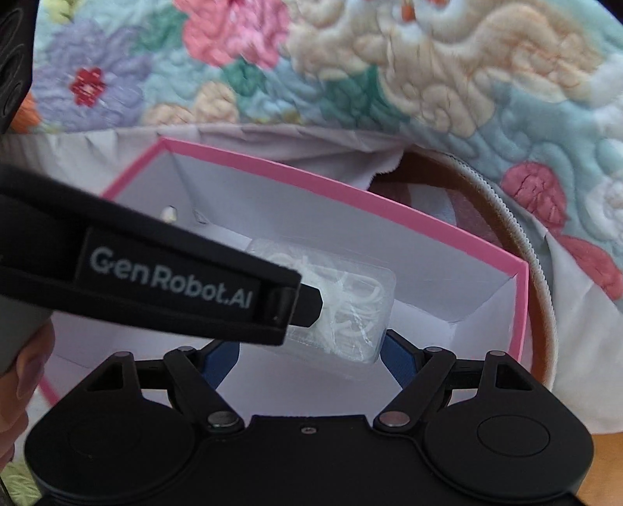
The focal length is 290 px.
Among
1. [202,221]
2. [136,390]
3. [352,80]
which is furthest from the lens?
[202,221]

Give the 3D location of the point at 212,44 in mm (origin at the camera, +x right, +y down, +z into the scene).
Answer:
(-80, -185, 175)

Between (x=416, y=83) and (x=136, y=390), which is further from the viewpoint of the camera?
(x=416, y=83)

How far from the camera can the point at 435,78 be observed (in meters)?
0.107

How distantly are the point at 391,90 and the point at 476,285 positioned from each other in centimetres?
13.1

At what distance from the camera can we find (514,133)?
0.100 meters

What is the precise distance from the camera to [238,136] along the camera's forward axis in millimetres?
230

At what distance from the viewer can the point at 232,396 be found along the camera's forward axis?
0.204 m

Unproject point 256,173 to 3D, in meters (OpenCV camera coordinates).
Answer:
(-0.036, -0.065, 0.187)

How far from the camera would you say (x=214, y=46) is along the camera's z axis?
0.175 meters

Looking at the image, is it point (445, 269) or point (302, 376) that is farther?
point (302, 376)

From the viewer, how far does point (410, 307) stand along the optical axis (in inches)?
8.84

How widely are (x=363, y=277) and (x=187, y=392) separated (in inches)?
3.63

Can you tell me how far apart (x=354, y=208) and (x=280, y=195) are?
2.13 inches

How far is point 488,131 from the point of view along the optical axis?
11.3 cm

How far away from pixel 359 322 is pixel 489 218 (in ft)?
0.373

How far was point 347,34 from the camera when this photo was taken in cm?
11.0

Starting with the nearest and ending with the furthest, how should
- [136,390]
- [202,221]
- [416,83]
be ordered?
1. [136,390]
2. [416,83]
3. [202,221]

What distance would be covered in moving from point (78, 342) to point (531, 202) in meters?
0.339

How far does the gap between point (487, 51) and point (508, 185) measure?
0.079 metres

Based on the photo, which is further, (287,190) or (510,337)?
(287,190)

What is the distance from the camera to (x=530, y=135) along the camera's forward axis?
0.092 metres

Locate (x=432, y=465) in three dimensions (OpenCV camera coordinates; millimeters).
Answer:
(23, 37, 42)
